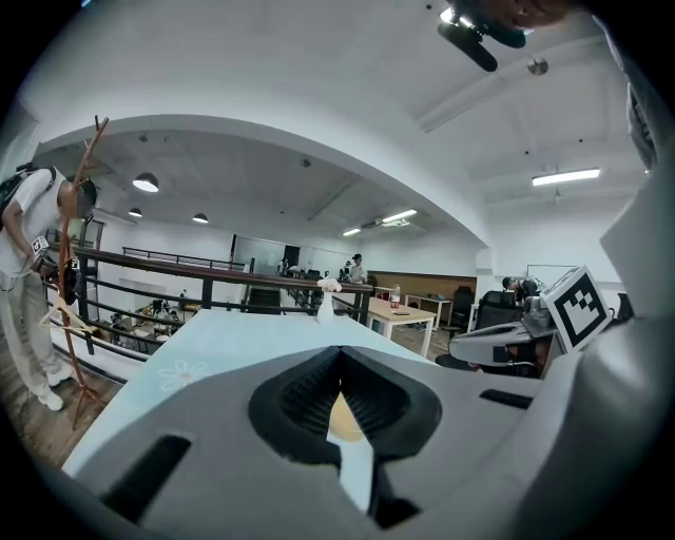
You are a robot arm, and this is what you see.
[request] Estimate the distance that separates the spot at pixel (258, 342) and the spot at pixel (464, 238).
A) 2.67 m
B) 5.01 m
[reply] B
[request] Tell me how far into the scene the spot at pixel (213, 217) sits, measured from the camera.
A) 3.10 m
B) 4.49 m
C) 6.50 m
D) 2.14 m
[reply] B
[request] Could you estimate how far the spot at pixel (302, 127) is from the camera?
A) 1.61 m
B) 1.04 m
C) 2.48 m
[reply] B
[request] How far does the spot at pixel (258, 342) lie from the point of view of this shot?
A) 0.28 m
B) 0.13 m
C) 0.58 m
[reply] C
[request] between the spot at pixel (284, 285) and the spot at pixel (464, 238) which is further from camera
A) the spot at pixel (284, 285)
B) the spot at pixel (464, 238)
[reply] B
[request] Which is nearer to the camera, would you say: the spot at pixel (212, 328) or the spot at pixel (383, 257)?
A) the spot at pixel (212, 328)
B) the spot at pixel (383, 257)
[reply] A
